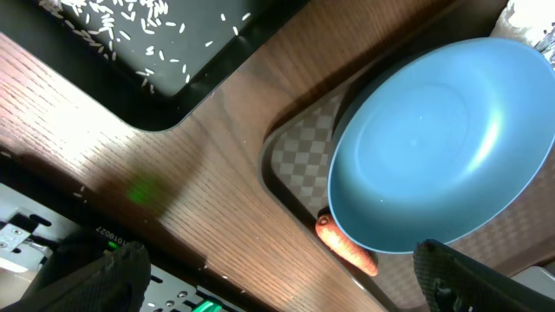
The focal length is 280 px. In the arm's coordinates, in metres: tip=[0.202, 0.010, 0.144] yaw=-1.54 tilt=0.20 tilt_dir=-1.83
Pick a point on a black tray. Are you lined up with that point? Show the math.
Black tray: pixel (153, 112)
Spot straight below the gripper: (242, 106)
Error right in the image ≈ -0.064 m
Error up in the image ≈ 0.006 m (measured parallel to the ground, though from here the point appears below the landing spot)
Image right, in the arm's axes = (cos(yaw), sin(yaw)) = (cos(-1.54), sin(-1.54)) = (0.031, -1.000)
Image up, in the arm's axes = (-sin(yaw), cos(yaw)) = (1.000, 0.031)
Move = error right × image right + error up × image up = -0.064 × (0.031, -1.000) + 0.006 × (1.000, 0.031) = (0.004, 0.064) m
Goal = tip + move = (0.202, 0.010) + (0.004, 0.064) = (0.206, 0.074) m
Distance to move = √(0.004² + 0.064²) = 0.064 m
Lined up (within 0.02 m)? 0.064 ≥ 0.02, so no
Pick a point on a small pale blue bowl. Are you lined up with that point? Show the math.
Small pale blue bowl: pixel (446, 141)
Spot straight below the gripper: (242, 106)
Error right in the image ≈ 0.195 m
Error up in the image ≈ -0.044 m
Image right, in the arm's axes = (cos(yaw), sin(yaw)) = (cos(-1.54), sin(-1.54)) = (0.031, -1.000)
Image up, in the arm's axes = (-sin(yaw), cos(yaw)) = (1.000, 0.031)
Move = error right × image right + error up × image up = 0.195 × (0.031, -1.000) + (-0.044) × (1.000, 0.031) = (-0.038, -0.196) m
Goal = tip + move = (0.202, 0.010) + (-0.038, -0.196) = (0.164, -0.186) m
Distance to move = √((-0.038)² + (-0.196)²) = 0.200 m
Lined up (within 0.02 m)? 0.200 ≥ 0.02, so no
